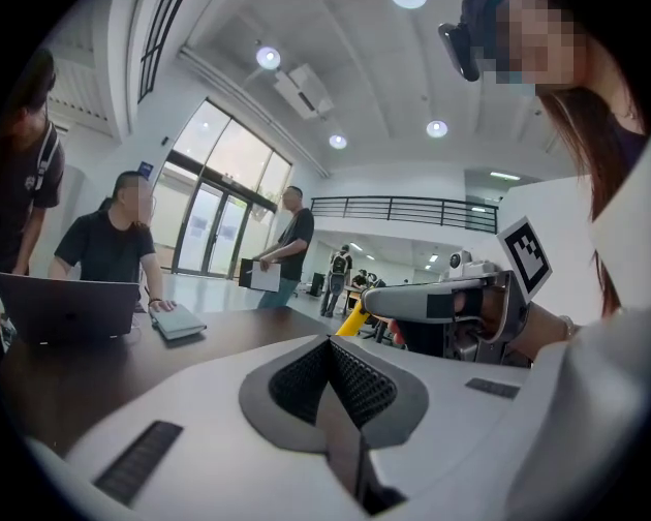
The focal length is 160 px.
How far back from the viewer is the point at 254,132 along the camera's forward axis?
3.273 m

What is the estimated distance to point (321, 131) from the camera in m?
4.083

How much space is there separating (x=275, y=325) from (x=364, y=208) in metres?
4.309

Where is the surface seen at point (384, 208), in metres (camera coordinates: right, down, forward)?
(1.627, -1.436, 4.004)

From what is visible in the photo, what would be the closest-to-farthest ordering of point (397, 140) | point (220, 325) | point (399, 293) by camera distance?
point (399, 293)
point (220, 325)
point (397, 140)

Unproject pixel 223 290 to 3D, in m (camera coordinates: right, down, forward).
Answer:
(-2.091, 0.627, 2.855)

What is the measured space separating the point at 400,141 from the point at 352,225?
312.9 cm

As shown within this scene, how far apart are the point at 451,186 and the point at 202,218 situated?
240.29 inches

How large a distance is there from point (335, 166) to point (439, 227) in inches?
155.96

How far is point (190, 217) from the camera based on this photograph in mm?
2695

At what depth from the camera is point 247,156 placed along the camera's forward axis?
3.373 metres

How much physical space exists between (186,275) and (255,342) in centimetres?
370.0

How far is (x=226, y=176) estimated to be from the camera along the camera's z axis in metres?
3.082

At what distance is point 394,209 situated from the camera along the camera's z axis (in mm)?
3864

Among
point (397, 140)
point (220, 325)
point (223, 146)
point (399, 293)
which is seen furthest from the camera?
point (397, 140)

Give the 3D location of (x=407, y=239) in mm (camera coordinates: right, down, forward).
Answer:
(2046, -530, 3603)

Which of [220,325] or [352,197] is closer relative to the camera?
[220,325]

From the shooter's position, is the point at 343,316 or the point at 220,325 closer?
the point at 220,325

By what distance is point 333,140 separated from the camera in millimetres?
3646

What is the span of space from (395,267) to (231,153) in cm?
687.5

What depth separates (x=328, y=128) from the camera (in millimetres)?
3926

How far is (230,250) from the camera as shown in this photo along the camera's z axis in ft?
12.067

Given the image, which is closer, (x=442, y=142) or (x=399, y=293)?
(x=399, y=293)
